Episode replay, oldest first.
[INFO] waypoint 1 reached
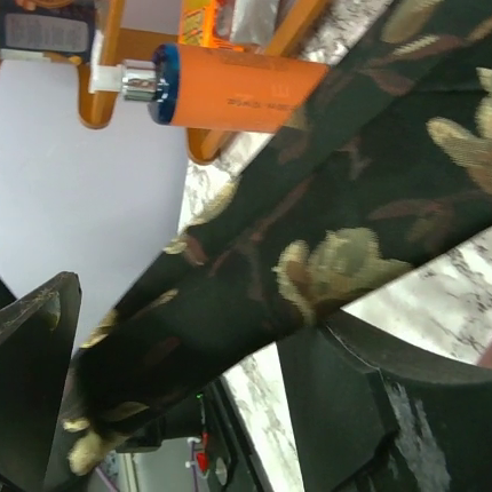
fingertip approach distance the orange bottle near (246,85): 7.3 inches
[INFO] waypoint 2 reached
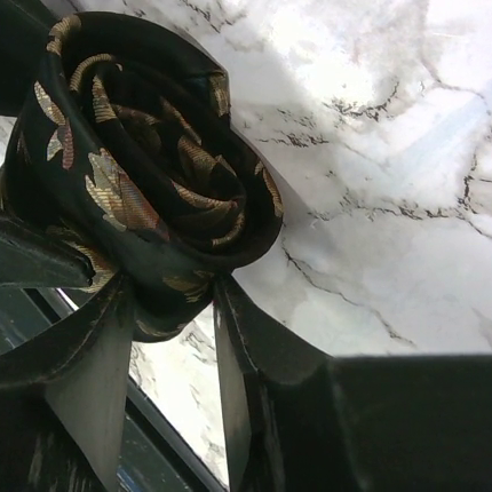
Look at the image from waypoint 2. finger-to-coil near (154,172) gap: 1.8 inches
